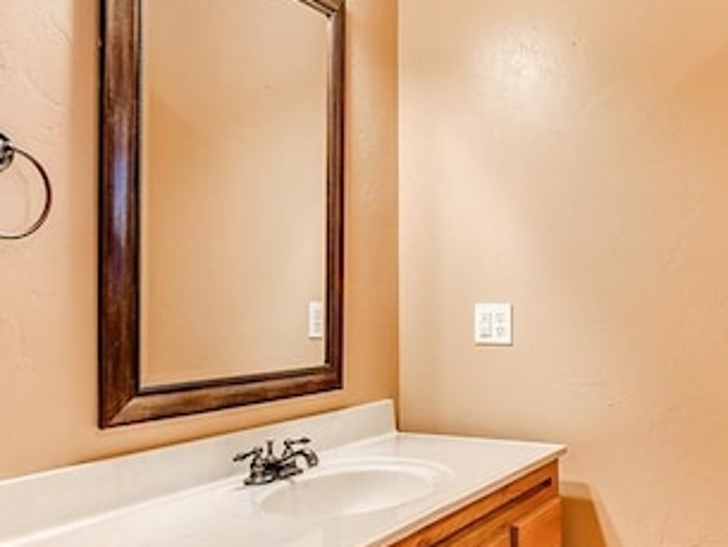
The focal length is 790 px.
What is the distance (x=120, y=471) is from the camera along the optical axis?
157 cm

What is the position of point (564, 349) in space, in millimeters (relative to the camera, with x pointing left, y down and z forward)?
(-561, 213, 2121)

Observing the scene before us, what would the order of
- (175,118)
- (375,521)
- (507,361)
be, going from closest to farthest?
(375,521)
(175,118)
(507,361)

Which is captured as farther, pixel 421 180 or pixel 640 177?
pixel 421 180

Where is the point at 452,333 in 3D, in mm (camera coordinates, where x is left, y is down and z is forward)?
(-270, 180, 2323)

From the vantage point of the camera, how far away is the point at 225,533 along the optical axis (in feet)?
4.64

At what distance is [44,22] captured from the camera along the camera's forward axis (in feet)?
4.98

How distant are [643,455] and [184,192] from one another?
131cm

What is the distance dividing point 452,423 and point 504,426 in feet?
0.56

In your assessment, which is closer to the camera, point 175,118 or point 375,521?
point 375,521

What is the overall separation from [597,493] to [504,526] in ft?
1.51

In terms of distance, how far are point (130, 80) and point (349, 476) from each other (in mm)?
982

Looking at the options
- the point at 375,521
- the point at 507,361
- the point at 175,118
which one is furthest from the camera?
the point at 507,361

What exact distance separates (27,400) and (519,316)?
126 cm

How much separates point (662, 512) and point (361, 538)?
106cm

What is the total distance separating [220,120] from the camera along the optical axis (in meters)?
1.84

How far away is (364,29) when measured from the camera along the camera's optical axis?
2.30m

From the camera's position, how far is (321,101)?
213 centimetres

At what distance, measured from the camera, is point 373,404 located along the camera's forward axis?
2271mm

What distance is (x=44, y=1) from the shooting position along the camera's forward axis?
1.52 m

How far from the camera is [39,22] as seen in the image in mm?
1510

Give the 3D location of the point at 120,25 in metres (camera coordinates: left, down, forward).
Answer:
(0.45, -0.47, 1.62)
